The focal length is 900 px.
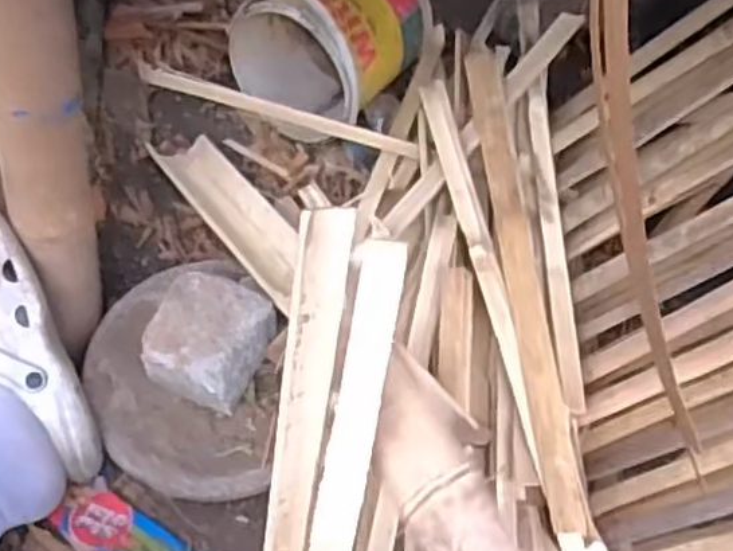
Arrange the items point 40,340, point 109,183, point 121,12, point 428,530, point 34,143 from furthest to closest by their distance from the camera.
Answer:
point 121,12 → point 109,183 → point 40,340 → point 34,143 → point 428,530

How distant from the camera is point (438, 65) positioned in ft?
3.756

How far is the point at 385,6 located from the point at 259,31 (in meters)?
0.169

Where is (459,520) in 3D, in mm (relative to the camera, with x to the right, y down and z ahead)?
(51, 135, 505)

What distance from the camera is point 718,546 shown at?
732mm

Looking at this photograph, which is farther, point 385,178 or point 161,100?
point 161,100

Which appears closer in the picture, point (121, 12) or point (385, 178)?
point (385, 178)

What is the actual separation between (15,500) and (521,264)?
0.499m

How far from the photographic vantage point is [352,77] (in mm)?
995

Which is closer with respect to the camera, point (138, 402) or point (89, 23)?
point (138, 402)

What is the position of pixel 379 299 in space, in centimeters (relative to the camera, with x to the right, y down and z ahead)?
(0.6, 1.2, 46.3)

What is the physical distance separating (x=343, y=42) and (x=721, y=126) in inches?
15.10

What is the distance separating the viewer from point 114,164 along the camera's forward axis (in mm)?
1055

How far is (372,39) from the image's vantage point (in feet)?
3.350

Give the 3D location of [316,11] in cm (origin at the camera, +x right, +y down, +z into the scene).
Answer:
(-5.3, -27.9, 95.0)

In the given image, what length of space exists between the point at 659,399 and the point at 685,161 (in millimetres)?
221

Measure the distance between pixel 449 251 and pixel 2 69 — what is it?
455mm

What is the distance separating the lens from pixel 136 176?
105.0cm

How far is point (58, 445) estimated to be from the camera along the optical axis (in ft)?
2.496

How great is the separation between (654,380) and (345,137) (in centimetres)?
43.4

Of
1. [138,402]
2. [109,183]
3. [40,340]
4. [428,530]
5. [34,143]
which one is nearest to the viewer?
[428,530]

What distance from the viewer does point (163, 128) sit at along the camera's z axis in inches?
43.19

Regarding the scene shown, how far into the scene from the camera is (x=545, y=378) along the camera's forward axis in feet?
2.689
